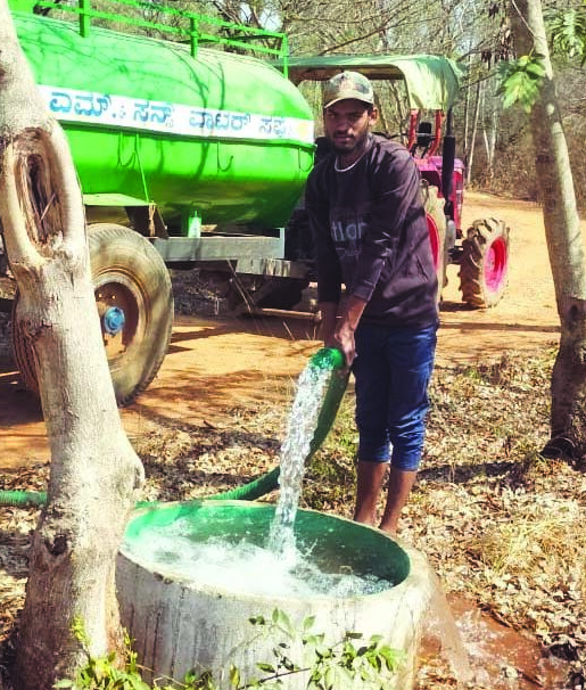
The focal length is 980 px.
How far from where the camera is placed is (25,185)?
258cm

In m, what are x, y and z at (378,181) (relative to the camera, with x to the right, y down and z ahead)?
(0.32, -0.61, 3.67)

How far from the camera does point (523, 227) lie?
2041 centimetres

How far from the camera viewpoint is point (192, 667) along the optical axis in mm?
2828

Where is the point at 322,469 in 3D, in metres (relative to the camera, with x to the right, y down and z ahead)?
(0.16, 0.66, 5.17)

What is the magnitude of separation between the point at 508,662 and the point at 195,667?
4.10ft

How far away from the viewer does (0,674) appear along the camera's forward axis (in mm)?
3007

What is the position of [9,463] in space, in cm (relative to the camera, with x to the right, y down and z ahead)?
(-156, 65, 540)

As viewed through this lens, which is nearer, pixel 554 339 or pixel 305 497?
pixel 305 497

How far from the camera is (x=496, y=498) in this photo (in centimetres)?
490

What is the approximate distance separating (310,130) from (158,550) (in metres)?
5.54

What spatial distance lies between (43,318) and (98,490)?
0.49m

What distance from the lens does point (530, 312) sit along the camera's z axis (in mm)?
11488

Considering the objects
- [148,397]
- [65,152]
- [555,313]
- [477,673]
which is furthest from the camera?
[555,313]

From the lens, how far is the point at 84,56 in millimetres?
6498

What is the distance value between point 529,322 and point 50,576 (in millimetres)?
8721

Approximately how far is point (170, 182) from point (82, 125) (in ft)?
3.24

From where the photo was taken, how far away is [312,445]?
426 cm

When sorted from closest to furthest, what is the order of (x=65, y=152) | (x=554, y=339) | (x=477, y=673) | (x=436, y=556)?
1. (x=65, y=152)
2. (x=477, y=673)
3. (x=436, y=556)
4. (x=554, y=339)

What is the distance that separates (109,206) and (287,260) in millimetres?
2804

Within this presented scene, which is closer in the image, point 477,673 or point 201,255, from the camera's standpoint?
point 477,673

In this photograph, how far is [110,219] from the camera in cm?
697

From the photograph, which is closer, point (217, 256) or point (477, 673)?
point (477, 673)
